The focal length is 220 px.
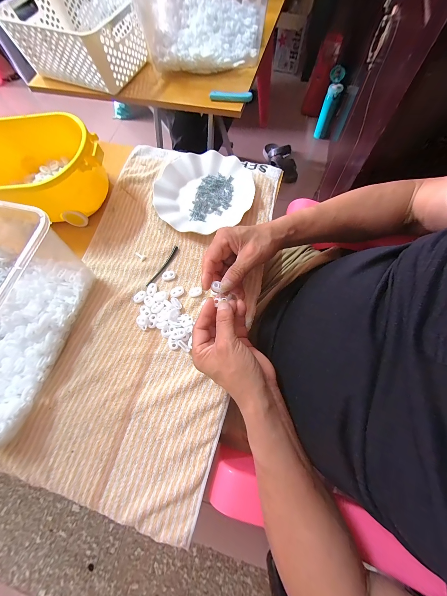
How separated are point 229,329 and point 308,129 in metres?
1.470

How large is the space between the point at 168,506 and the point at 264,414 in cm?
17.9

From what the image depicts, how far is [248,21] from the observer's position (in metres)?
0.580

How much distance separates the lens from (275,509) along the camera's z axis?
0.732 ft

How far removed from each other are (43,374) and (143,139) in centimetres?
163.9

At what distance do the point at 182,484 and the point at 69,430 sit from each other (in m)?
0.174

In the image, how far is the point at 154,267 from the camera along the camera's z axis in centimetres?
38.1

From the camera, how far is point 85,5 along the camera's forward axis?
0.579 m

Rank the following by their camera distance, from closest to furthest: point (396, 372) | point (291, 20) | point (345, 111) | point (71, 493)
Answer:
point (396, 372), point (71, 493), point (345, 111), point (291, 20)

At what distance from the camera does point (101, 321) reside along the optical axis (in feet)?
1.162

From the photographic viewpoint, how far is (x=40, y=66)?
59.6 cm

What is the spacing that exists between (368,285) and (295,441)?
0.195 meters

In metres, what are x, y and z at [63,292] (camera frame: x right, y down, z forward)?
(-0.250, -0.008, 0.343)

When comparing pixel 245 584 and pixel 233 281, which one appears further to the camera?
pixel 245 584

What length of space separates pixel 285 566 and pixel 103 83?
3.014 ft

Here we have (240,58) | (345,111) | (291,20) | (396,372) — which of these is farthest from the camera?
(291,20)

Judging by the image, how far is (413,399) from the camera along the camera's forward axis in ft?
0.579

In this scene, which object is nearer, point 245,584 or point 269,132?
point 245,584

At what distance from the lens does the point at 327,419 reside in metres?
0.234

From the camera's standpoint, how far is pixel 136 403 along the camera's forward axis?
31.0cm

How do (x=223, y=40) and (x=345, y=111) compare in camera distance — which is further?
(x=345, y=111)

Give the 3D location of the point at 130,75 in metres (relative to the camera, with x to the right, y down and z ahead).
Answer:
(-0.238, -0.571, 0.563)

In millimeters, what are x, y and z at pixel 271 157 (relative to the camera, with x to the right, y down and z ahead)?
(234, -685, 1073)
